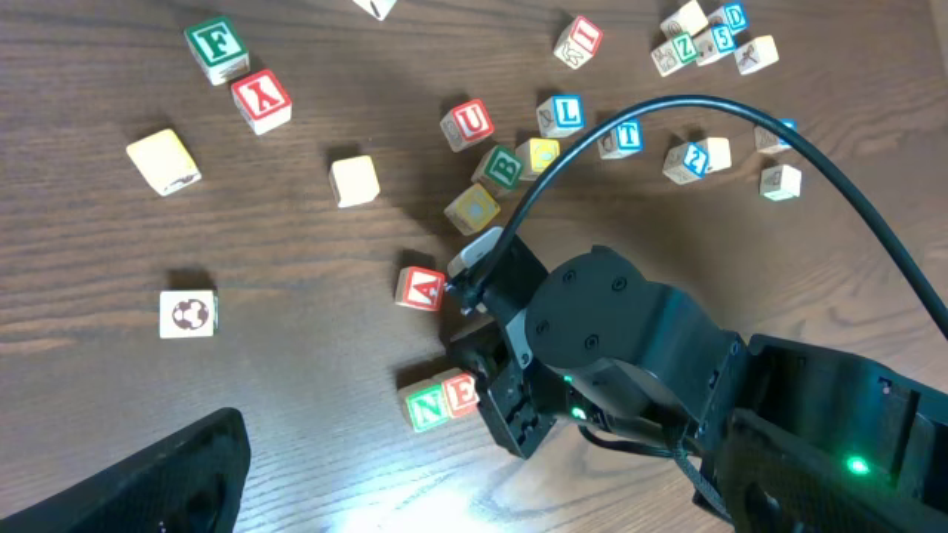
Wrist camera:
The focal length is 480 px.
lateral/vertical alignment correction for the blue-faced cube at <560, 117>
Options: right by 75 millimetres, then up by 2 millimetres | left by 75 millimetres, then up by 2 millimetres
right by 75 millimetres, then up by 2 millimetres
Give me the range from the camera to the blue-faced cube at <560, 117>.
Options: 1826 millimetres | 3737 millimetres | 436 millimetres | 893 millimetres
436 millimetres
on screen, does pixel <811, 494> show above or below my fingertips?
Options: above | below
below
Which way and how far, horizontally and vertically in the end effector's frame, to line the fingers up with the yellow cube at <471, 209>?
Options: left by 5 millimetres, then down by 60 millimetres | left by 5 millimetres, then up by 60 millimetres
left by 5 millimetres, then down by 60 millimetres
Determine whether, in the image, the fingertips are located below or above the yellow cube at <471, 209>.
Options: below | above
below
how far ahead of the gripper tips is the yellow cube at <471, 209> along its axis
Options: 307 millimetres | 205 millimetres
307 millimetres
